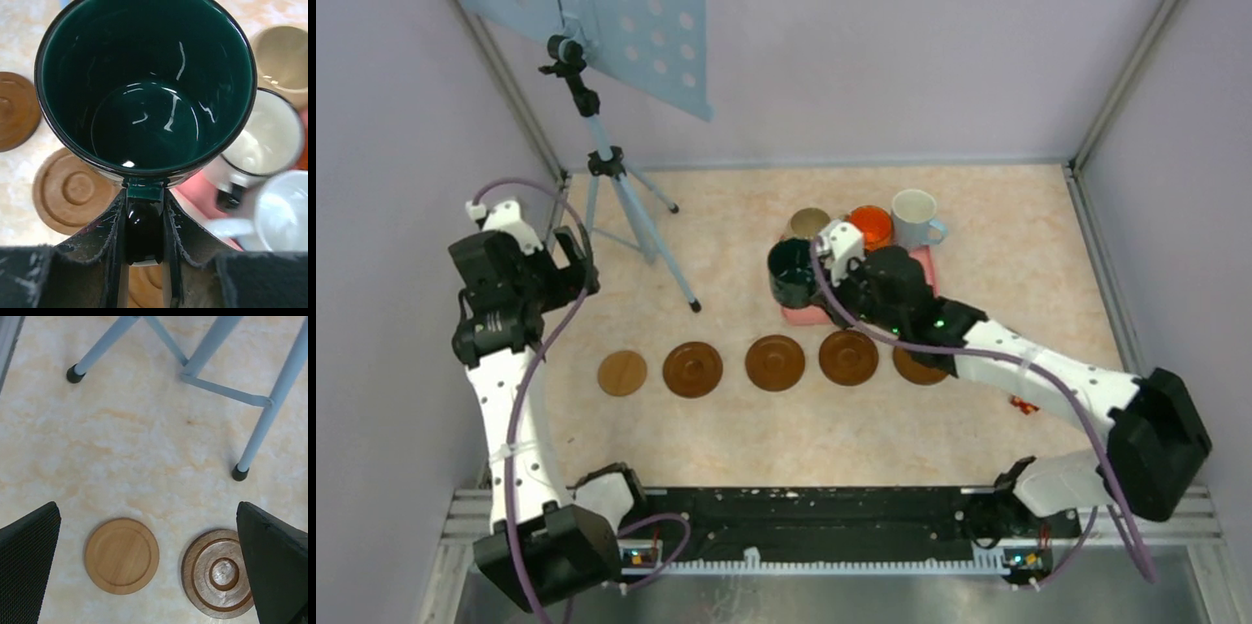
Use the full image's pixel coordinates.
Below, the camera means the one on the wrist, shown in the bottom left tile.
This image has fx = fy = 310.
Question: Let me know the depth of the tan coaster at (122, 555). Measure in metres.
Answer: 0.370 metres from the camera.

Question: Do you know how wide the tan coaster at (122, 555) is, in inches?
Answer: Something like 3.6 inches.

